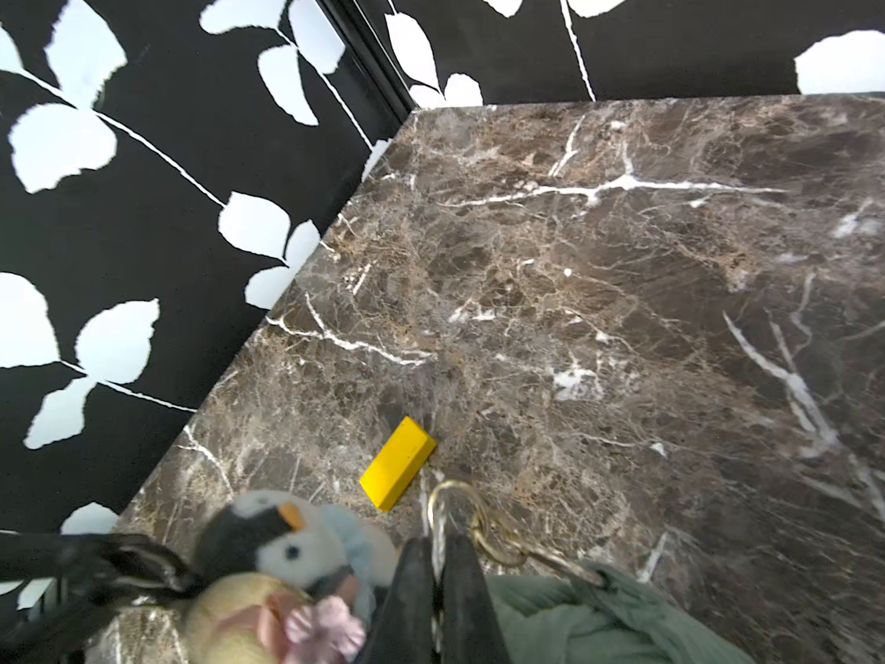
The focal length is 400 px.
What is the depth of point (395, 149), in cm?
53.9
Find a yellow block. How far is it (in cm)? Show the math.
Position in the image: (409, 447)
Edges: (371, 499), (421, 429)
Apparent size = √((421 - 371)² + (499 - 429)²) = 86 px
True size ≈ 6.0 cm
Distance from the camera = focal length × true size / apparent size = 400 × 6.0 / 86 = 27.9 cm
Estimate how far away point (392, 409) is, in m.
0.33
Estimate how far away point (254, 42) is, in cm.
45.3
